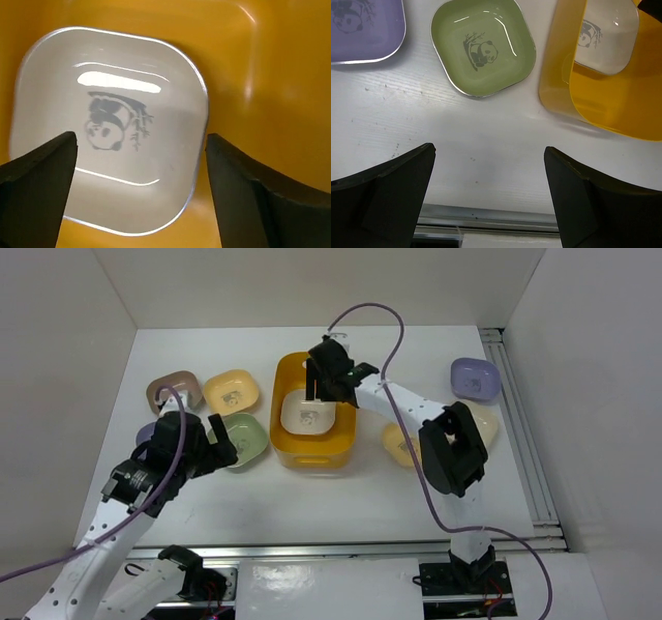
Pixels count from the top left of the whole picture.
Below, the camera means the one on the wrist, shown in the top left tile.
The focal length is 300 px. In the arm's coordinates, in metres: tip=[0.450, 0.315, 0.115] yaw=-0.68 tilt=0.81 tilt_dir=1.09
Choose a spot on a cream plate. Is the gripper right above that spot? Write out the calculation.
Cream plate: at (111, 70)
Where the gripper would land: (165, 118)
Error right in the image ≈ -0.044 m
Error up in the image ≈ 0.037 m
Image right, in the arm's axes = (cos(yaw), sin(yaw)) = (cos(-0.68), sin(-0.68)) = (0.778, -0.629)
Image up, in the arm's axes = (-sin(yaw), cos(yaw)) = (0.629, 0.778)
Move = error right × image right + error up × image up = -0.044 × (0.778, -0.629) + 0.037 × (0.629, 0.778) = (-0.011, 0.056) m
Goal = tip + move = (0.450, 0.315) + (-0.011, 0.056) = (0.439, 0.371) m
Length of the move = √((-0.011)² + 0.056²) = 0.057 m
Lined up (within 0.02 m)? 0.057 ≥ 0.02, so no
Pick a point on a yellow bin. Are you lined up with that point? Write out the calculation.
Yellow bin: at (288, 67)
Where the gripper would land: (165, 118)
Error right in the image ≈ 0.079 m
Error up in the image ≈ 0.039 m
Image right, in the arm's axes = (cos(yaw), sin(yaw)) = (cos(-0.68), sin(-0.68)) = (0.778, -0.629)
Image up, in the arm's axes = (-sin(yaw), cos(yaw)) = (0.629, 0.778)
Move = error right × image right + error up × image up = 0.079 × (0.778, -0.629) + 0.039 × (0.629, 0.778) = (0.086, -0.019) m
Goal = tip + move = (0.450, 0.315) + (0.086, -0.019) = (0.536, 0.296) m
Length of the move = √(0.086² + (-0.019)²) = 0.088 m
Lined up (within 0.02 m)? 0.088 ≥ 0.02, so no
